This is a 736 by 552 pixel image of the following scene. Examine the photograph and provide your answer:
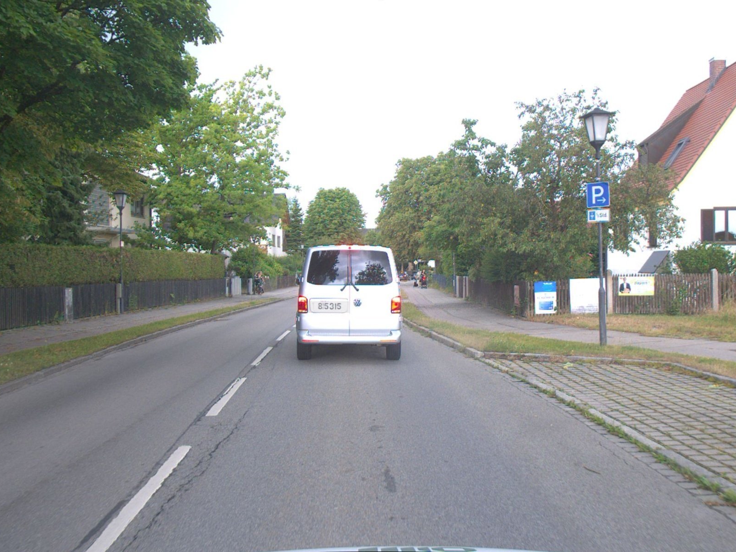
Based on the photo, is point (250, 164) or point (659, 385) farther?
point (250, 164)

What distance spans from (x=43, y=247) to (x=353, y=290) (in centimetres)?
1340

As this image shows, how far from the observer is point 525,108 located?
20.9 m

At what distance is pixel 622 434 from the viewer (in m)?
7.12

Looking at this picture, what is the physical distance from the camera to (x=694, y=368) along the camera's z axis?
1067 centimetres

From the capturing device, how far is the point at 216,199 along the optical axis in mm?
38895

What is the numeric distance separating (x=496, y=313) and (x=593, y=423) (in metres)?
16.9

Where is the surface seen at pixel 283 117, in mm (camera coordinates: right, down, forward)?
(-4825, -8638, 42317)

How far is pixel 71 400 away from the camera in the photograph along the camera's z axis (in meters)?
9.85

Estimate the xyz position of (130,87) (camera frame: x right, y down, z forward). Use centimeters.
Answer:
(-419, -317, 1315)

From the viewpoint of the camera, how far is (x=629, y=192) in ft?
78.4

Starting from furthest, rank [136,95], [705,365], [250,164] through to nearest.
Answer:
[250,164]
[136,95]
[705,365]

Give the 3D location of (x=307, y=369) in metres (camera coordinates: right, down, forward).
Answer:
(-0.98, 1.46, 12.17)

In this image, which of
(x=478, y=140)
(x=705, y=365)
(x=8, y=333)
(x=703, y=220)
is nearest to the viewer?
(x=705, y=365)

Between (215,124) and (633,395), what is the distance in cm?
3759

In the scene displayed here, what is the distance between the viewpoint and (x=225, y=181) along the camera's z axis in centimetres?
3856

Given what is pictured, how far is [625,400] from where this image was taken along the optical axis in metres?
8.79

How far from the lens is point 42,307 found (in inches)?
820

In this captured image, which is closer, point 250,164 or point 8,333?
point 8,333

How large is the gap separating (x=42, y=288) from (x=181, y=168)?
18.6 m

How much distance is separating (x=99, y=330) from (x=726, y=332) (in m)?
16.0

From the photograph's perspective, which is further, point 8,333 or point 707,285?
point 707,285

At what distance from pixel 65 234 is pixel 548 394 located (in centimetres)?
2056
